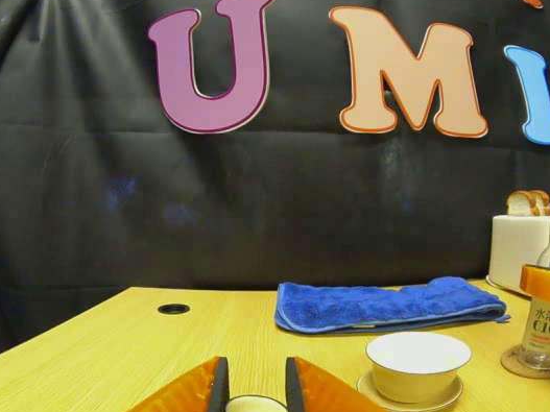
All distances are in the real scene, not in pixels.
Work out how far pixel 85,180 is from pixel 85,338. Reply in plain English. approx 14.9 inches
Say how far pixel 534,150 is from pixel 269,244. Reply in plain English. It comes to 25.8 inches.
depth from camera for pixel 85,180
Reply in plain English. The camera is 23.1 inches from pixel 85,180.
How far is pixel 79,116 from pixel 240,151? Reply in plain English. Best guess: 13.7 inches.
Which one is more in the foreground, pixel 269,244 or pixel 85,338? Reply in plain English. The nearer one is pixel 85,338.
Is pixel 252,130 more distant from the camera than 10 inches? Yep
